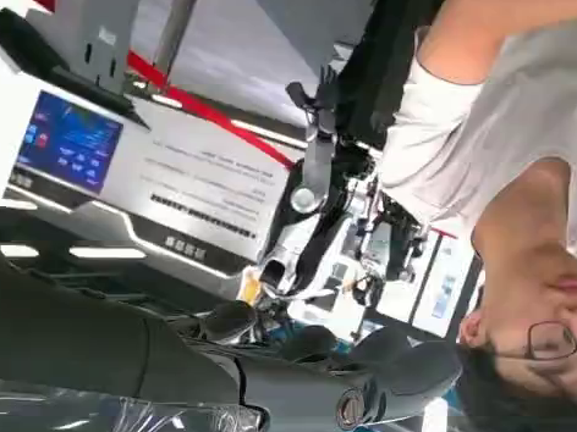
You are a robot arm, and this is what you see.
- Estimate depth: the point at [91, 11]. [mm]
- about 1288 mm
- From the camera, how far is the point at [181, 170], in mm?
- about 7281 mm
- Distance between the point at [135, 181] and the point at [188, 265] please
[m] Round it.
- about 1.40 m
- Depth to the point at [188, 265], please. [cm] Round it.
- about 723 cm
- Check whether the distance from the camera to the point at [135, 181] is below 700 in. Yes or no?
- yes
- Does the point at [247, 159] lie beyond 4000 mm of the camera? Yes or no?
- yes
